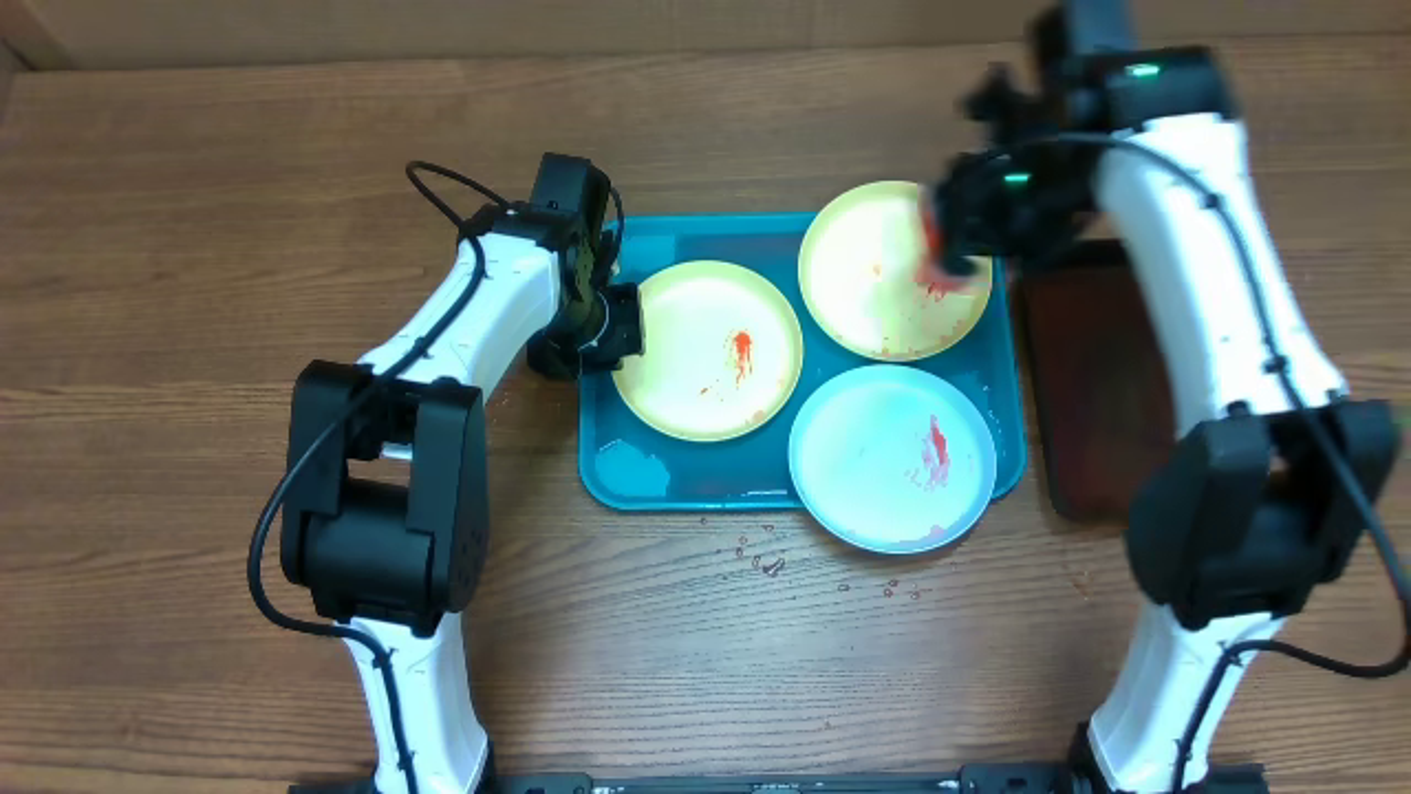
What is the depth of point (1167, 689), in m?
0.586
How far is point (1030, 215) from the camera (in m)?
0.699
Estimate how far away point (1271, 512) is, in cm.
50.4
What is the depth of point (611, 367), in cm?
86.6
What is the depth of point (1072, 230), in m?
0.743
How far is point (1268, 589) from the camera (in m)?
0.515
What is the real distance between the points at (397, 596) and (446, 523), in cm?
5.2
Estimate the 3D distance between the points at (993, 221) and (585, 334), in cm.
32.5
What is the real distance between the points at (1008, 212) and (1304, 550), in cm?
30.7
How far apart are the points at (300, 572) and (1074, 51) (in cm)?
55.4
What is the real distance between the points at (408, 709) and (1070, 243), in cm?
55.3
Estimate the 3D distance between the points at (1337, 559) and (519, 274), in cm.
47.7
